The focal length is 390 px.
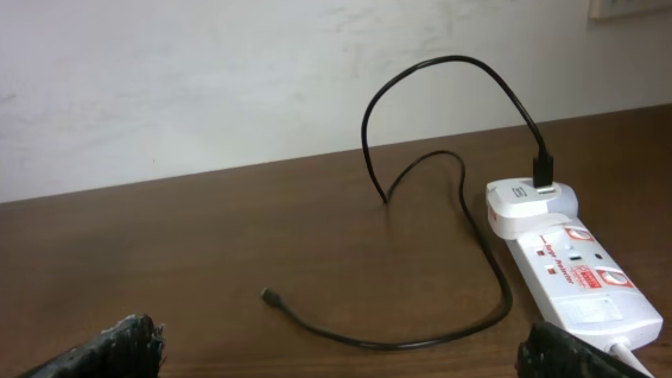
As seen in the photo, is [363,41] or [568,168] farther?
[363,41]

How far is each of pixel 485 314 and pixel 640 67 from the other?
0.515 meters

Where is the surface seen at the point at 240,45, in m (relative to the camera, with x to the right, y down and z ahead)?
(-0.139, -0.209, 0.569)

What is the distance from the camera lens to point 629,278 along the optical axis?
0.281 metres

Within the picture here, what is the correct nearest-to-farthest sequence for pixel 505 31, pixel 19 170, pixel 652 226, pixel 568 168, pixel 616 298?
pixel 616 298, pixel 652 226, pixel 568 168, pixel 505 31, pixel 19 170

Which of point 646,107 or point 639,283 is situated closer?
point 639,283

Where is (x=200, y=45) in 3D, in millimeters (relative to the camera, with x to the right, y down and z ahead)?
(-199, -209, 570)

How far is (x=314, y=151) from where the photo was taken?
2.116 ft

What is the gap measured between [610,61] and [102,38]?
2.462 ft

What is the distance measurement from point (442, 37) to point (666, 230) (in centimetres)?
36.5

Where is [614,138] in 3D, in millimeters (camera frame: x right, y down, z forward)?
(387, -70, 523)

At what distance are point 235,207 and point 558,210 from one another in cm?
39.2

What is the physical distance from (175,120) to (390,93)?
345 millimetres

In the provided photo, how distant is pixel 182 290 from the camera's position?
0.397 meters

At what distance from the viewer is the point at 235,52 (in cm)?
57.3

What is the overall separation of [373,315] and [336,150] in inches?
14.33

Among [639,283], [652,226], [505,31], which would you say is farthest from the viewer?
[505,31]

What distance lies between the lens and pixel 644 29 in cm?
54.3

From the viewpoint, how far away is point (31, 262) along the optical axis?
501 mm

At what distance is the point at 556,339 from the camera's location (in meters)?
0.081

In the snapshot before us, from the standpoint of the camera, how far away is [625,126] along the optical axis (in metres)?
0.550

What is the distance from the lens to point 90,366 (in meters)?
0.071

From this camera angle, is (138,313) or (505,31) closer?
(138,313)
